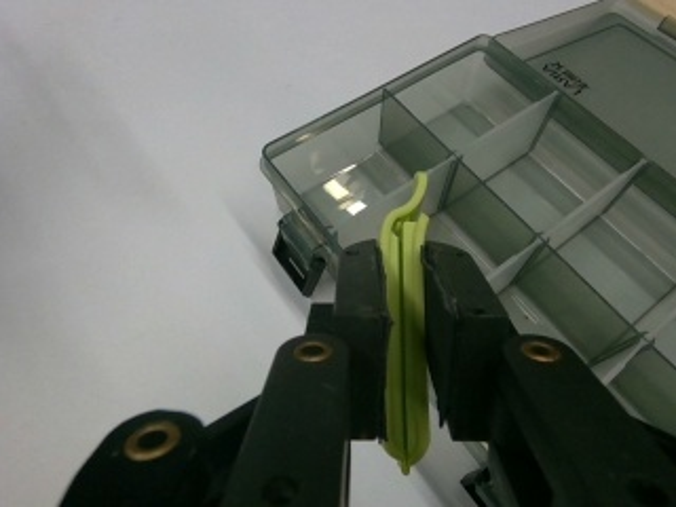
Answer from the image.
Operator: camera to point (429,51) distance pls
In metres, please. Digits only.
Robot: 0.278
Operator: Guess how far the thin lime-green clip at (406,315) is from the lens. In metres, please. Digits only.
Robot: 0.090
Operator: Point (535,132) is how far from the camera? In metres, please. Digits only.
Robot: 0.220
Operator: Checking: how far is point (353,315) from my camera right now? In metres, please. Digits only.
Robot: 0.074
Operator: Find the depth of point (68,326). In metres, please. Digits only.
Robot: 0.199
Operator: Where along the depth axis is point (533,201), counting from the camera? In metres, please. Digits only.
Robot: 0.223
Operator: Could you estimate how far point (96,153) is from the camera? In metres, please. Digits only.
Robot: 0.244
